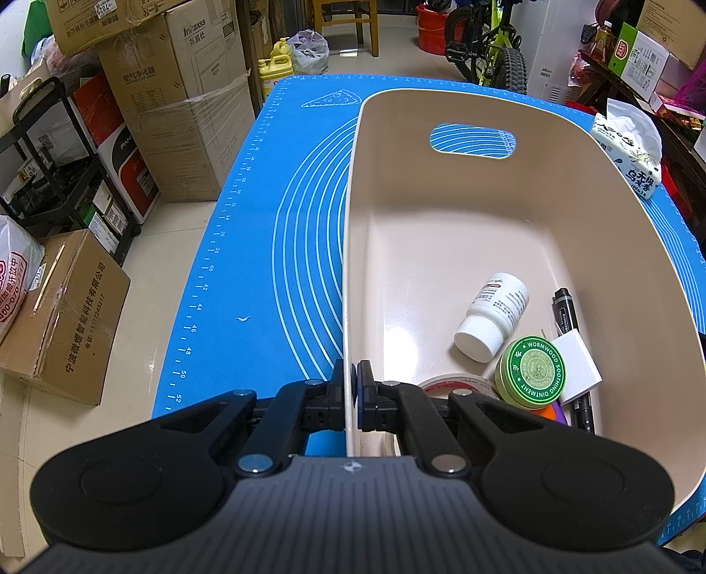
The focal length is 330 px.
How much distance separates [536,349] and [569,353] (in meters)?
0.037

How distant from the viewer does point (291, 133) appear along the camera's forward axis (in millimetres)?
386

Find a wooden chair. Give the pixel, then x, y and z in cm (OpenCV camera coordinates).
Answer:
(348, 22), at (-3.4, -160.2, 150.2)

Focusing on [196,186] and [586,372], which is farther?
[196,186]

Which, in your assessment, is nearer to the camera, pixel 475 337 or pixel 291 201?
pixel 475 337

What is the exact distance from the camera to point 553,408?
0.185 m

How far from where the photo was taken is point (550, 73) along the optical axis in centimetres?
103.9

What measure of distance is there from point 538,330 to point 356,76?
490 mm

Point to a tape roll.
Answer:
(459,382)

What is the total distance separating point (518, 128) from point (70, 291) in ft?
2.882

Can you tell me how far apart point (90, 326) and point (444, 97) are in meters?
0.867

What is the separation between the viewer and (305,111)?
41.5cm

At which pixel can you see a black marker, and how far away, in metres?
(565, 311), 0.238 metres

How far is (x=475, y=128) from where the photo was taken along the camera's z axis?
39.6 cm

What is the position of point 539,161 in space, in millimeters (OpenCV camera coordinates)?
(173, -118, 255)

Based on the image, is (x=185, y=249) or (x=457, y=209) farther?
(x=185, y=249)

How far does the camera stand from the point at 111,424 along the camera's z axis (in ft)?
1.957

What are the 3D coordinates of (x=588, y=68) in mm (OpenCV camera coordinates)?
(930, -872, 827)

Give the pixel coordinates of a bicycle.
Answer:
[493,44]

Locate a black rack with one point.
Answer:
(48, 168)

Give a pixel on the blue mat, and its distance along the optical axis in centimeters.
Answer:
[264, 220], 30.7 centimeters

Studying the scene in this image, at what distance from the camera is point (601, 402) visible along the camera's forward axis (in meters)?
0.193

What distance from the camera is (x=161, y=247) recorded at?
88.0 centimetres
